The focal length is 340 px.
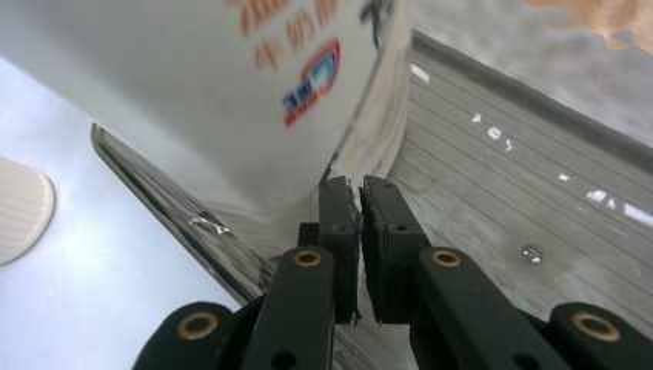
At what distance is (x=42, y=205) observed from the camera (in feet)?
0.570

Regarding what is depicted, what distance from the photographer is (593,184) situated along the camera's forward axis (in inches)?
5.71

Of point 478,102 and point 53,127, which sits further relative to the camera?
point 53,127

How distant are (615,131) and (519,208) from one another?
5.8 centimetres

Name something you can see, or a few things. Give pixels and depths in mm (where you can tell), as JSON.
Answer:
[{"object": "printed white bottle", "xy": [233, 85]}, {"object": "basket floor", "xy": [510, 191], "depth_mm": 149}]

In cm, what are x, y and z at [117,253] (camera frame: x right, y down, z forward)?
(-10.4, 3.4, 16.6)

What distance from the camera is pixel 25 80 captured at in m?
0.221

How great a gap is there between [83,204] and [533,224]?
0.223 m

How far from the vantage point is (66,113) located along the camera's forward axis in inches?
8.07

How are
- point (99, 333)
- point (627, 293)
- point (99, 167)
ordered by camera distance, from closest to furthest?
point (627, 293), point (99, 333), point (99, 167)

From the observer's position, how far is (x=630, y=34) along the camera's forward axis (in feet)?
0.395

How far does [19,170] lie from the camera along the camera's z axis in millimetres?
169

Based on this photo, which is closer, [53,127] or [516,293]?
[516,293]

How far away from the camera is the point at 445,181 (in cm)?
15.5

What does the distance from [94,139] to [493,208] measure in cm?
21.7

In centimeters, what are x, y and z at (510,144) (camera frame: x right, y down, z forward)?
(8.7, -1.9, 15.7)

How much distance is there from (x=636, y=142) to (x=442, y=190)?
8.7cm

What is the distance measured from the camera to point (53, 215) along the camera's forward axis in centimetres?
17.9
